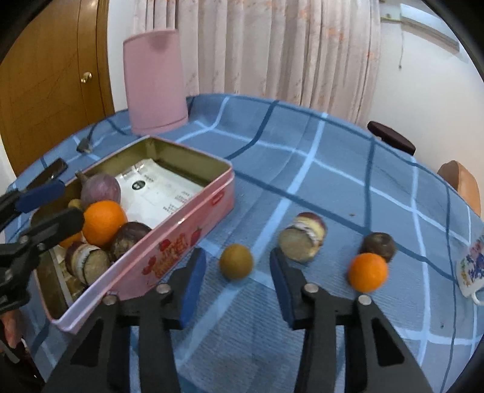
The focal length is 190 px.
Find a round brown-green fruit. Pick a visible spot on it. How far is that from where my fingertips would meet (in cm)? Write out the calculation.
Where the fingertips would meet: pixel (237, 258), depth ~ 12.9 cm
Round brown-green fruit: pixel (236, 262), depth ~ 12.8 cm
Ahead = object depth - fingertip depth = 12.8 - 12.9 = -0.1 cm
Right of the fingertips ~ -0.1 cm
Down from the fingertips ~ 0.3 cm
Distance = sqrt(ahead**2 + right**2 + down**2) = sqrt((-0.1)**2 + (-0.1)**2 + 0.3**2) = 0.3 cm
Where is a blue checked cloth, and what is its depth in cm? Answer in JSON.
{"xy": [296, 160], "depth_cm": 26.6}
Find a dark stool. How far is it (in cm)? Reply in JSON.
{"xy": [382, 131], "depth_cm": 130.0}
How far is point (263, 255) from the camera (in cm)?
15.5
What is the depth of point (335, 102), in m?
1.438
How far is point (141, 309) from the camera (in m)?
0.064
